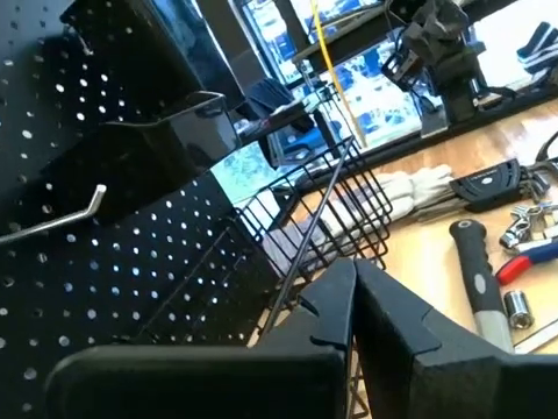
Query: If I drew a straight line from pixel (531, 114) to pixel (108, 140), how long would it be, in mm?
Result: 645 millimetres or so.
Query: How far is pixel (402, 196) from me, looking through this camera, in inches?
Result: 20.7 inches or so.
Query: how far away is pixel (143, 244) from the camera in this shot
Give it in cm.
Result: It's roughly 33.6 centimetres from the lens.
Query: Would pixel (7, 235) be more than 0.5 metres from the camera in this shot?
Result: nope
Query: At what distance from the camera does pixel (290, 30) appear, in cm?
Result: It's roughly 115.3 centimetres from the lens.
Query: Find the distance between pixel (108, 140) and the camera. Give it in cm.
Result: Maybe 23.6 centimetres.
